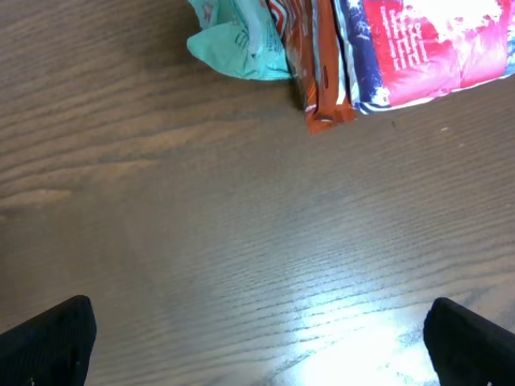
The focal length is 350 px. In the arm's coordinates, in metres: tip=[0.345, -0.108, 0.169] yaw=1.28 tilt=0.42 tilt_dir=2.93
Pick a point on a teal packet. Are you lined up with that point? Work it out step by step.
Teal packet: pixel (236, 44)
Going straight down, the gripper lands at: (262, 228)
Offset right in the picture ≈ -0.018 m
Offset up in the picture ≈ 0.125 m
Picture right, in the arm's axes = (cos(yaw), sin(yaw)) = (cos(1.28), sin(1.28)) = (0.287, 0.958)
Picture up, in the arm's axes = (-sin(yaw), cos(yaw)) = (-0.958, 0.287)
Move = offset right · picture right + offset up · picture up = -0.018 · (0.287, 0.958) + 0.125 · (-0.958, 0.287) = (-0.125, 0.019) m
Target = tip + move = (0.345, -0.108) + (-0.125, 0.019) = (0.220, -0.089) m
Length of the move = √((-0.125)² + 0.019²) = 0.126 m
Lined up (within 0.02 m)? 0.126 ≥ 0.02, so no
